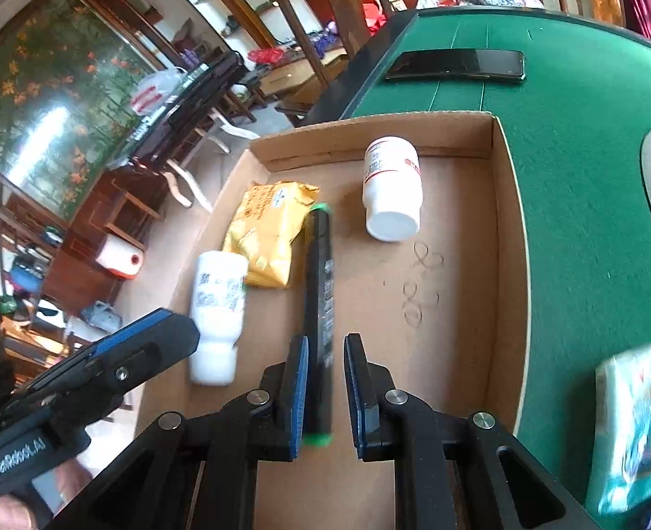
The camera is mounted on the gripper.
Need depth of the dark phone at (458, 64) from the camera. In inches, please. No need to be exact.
8 inches
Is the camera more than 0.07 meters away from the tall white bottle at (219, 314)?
Yes
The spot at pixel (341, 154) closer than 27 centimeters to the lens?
Yes
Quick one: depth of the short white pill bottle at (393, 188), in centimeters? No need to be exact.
13 centimeters
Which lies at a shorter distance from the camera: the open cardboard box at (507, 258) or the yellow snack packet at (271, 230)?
The open cardboard box
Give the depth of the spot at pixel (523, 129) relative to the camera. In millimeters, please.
158 millimeters
